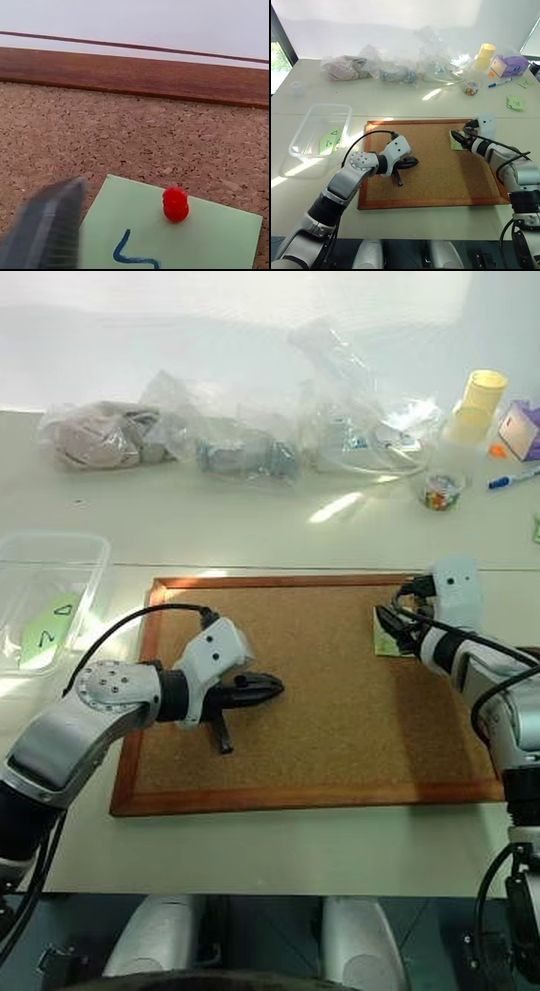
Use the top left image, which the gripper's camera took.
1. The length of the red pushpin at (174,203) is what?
1.1cm
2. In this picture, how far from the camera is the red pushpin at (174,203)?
11.0cm
